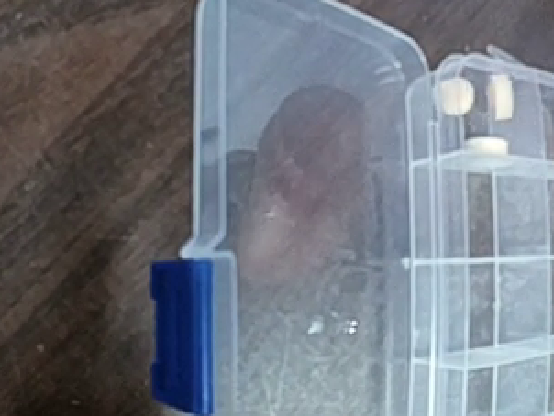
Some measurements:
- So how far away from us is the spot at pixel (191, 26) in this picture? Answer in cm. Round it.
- 13 cm.
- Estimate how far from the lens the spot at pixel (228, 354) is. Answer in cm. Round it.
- 9 cm.
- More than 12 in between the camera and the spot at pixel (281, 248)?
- No.
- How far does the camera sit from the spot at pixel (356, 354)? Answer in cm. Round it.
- 14 cm.
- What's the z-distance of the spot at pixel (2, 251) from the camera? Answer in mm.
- 111 mm.
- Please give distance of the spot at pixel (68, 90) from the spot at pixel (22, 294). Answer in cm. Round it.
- 4 cm.
